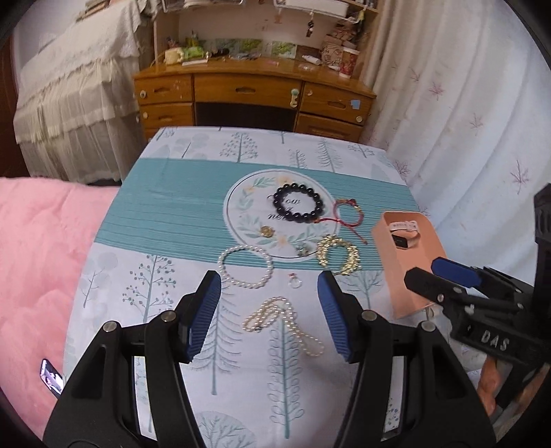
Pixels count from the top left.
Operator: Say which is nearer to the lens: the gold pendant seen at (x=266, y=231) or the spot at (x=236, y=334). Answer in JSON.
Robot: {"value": "spot at (x=236, y=334)"}
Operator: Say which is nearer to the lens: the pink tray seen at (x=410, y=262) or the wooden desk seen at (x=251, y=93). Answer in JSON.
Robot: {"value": "pink tray"}
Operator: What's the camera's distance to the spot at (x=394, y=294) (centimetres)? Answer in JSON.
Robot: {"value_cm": 27.5}
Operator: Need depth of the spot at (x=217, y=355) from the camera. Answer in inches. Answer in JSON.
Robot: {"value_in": 8.5}
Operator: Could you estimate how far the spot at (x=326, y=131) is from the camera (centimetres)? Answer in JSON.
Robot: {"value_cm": 96.9}
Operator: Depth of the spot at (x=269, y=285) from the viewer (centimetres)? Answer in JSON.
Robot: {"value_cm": 28.2}
